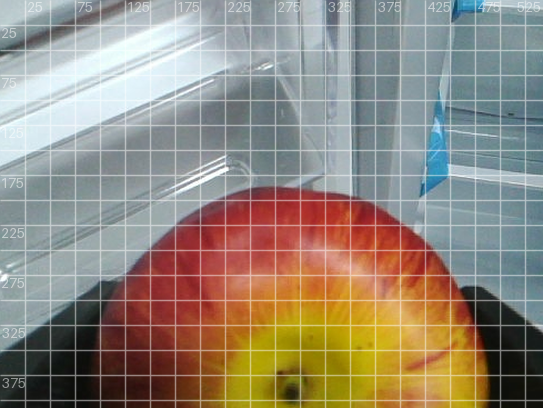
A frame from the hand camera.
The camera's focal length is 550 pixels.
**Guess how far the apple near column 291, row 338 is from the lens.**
About 86 millimetres

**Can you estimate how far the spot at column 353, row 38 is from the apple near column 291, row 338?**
About 222 millimetres

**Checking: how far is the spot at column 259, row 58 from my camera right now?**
About 311 millimetres

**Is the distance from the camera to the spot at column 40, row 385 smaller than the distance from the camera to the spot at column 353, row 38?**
Yes

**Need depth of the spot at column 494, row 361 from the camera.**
About 95 millimetres

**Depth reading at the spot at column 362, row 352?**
About 86 millimetres

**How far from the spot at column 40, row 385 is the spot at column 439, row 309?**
About 62 millimetres

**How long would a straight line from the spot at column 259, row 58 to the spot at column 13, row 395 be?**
About 260 millimetres

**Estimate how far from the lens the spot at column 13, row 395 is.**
About 75 millimetres

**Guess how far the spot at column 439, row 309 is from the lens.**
About 91 millimetres

